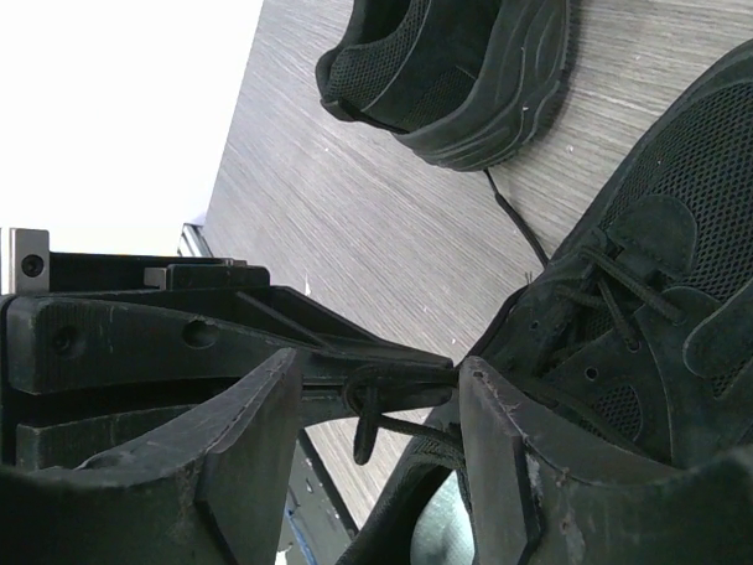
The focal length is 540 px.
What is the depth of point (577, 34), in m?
0.278
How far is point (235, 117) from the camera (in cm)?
68.2
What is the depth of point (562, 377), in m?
0.172
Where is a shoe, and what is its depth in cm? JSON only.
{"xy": [442, 71], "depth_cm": 25.1}
